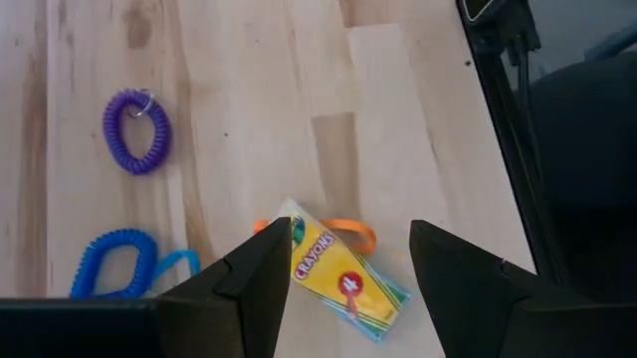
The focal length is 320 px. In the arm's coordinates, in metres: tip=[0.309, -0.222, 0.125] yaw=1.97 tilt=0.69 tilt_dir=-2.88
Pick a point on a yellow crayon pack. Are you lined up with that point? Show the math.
Yellow crayon pack: at (332, 271)
Spot straight below the gripper: (320, 262)
Error right in the picture: about 0.008 m
Error up in the picture: about -0.005 m
Picture right, in the arm's axes = (cos(yaw), sin(yaw)) = (cos(1.97), sin(1.97)) = (-0.389, 0.921)
Picture up, in the arm's axes = (-sin(yaw), cos(yaw)) = (-0.921, -0.389)
Move = error right * picture right + error up * picture up = 0.008 * (-0.389, 0.921) + (-0.005) * (-0.921, -0.389) = (0.001, 0.009) m
Goal = tip + move = (0.309, -0.222) + (0.001, 0.009) = (0.310, -0.213) m
Length of the move = sqrt(0.001^2 + 0.009^2) = 0.009 m
Lined up (within 0.02 m)? 0.009 < 0.02, so yes
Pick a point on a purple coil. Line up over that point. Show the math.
Purple coil: at (137, 165)
Spot straight below the gripper: (320, 262)
Error right in the picture: about -0.121 m
Error up in the picture: about 0.062 m
Picture right, in the arm's axes = (cos(yaw), sin(yaw)) = (cos(1.97), sin(1.97)) = (-0.389, 0.921)
Picture up, in the arm's axes = (-sin(yaw), cos(yaw)) = (-0.921, -0.389)
Move = error right * picture right + error up * picture up = -0.121 * (-0.389, 0.921) + 0.062 * (-0.921, -0.389) = (-0.010, -0.136) m
Goal = tip + move = (0.309, -0.222) + (-0.010, -0.136) = (0.299, -0.358) m
Length of the move = sqrt((-0.010)^2 + (-0.136)^2) = 0.136 m
Lined up already (within 0.02 m)? 0.136 >= 0.02, so no
